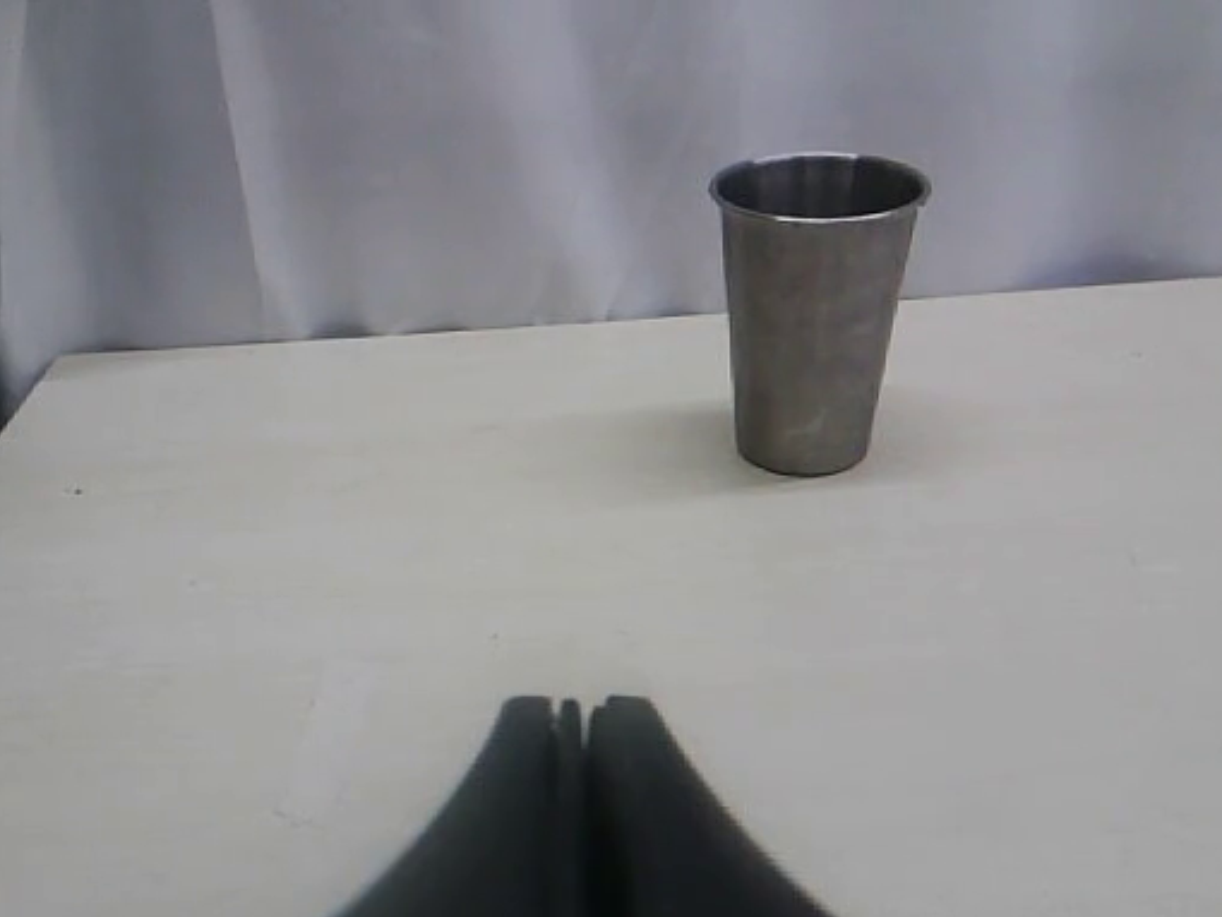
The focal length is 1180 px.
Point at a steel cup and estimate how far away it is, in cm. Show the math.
Pixel: (815, 310)
Opposite edges: (819, 154), (819, 476)
Span in pixels = 476 - 154 = 322 px
Actual span ≈ 14.1 cm
Distance = focal length * actual span / span in pixels = 1180 * 14.1 / 322 = 51.7 cm
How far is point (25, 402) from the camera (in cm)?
63.2
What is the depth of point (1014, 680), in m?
0.403
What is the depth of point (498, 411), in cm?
59.3
